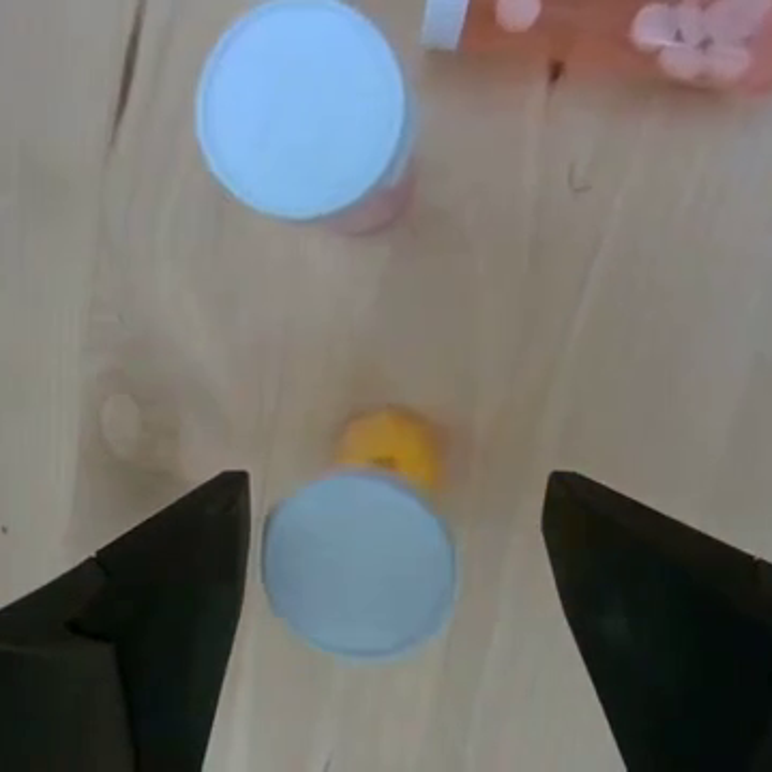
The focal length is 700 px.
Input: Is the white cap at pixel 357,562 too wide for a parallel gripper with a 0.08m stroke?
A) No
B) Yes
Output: A
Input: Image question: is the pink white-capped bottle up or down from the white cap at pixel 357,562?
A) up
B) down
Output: A
